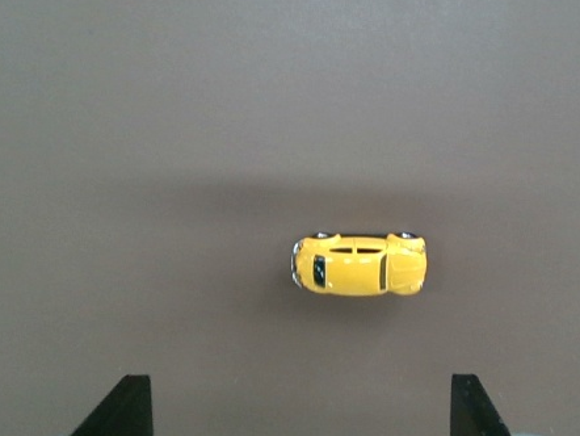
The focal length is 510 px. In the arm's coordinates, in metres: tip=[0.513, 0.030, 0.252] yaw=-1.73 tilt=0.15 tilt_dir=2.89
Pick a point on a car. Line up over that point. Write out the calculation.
Car: pixel (360, 264)
Going straight down, the gripper lands at: (326, 193)
Offset right in the image ≈ 0.026 m
Offset up in the image ≈ -0.048 m
Image right, in the arm's axes = (cos(yaw), sin(yaw)) = (cos(-1.73), sin(-1.73)) = (-0.159, -0.987)
Image up, in the arm's axes = (-sin(yaw), cos(yaw)) = (0.987, -0.159)
Move = offset right × image right + offset up × image up = 0.026 × (-0.159, -0.987) + (-0.048) × (0.987, -0.159) = (-0.052, -0.018) m
Goal = tip + move = (0.513, 0.030) + (-0.052, -0.018) = (0.461, 0.012) m
Distance to move = √((-0.052)² + (-0.018)²) = 0.055 m
Lined up to begin with (within 0.02 m)? 0.055 ≥ 0.02, so no
